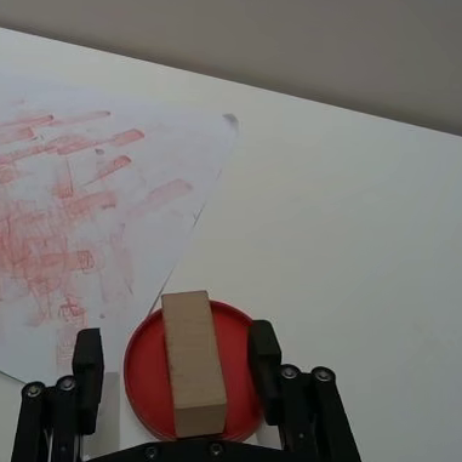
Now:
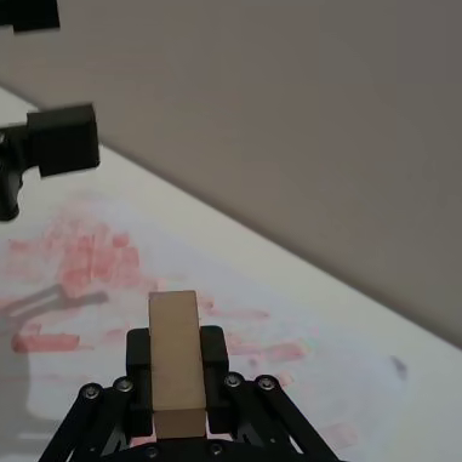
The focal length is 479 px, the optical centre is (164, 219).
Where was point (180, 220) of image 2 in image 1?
[7, 55]
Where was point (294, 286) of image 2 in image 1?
[128, 85]
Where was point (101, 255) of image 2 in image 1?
out of view
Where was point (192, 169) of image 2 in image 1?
[9, 5]
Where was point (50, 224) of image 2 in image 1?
out of view
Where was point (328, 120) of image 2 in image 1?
out of view
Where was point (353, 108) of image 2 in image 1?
out of view
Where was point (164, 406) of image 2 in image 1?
moved
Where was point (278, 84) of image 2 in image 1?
out of view
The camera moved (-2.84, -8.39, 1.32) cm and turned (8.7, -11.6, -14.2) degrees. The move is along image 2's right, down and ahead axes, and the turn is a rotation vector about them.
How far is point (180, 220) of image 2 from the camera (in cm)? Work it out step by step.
In image 1: (7, 55)
Lens distortion: small
Without the rotation = (7, 55) rotated by (-8.7, 11.6, 14.2) degrees = (145, 118)
Parallax in y = 118 − 220 = -102 px
Pixels from centre = 118 − 219 = -101 px
Depth = (focal length × move down − pixels from centre × move ahead) ÷ parallax = (479 × (-8.39) − (-101) × 1.32) ÷ (-102) = (-4018.81 − (-133.32)) ÷ (-102) = -3885.49 ÷ (-102) = 38.1 cm
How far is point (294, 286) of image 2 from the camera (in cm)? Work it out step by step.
In image 1: (128, 85)
Lens distortion: small
Without the rotation = (128, 85) rotated by (-8.7, 11.6, 14.2) degrees = (249, 167)
Parallax in y = 167 − 286 = -119 px
Pixels from centre = 167 − 219 = -52 px
Depth = (focal length × move down − pixels from centre × move ahead) ÷ parallax = (479 × (-8.39) − (-52) × 1.32) ÷ (-119) = (-4018.81 − (-68.64)) ÷ (-119) = -3950.17 ÷ (-119) = 33.2 cm
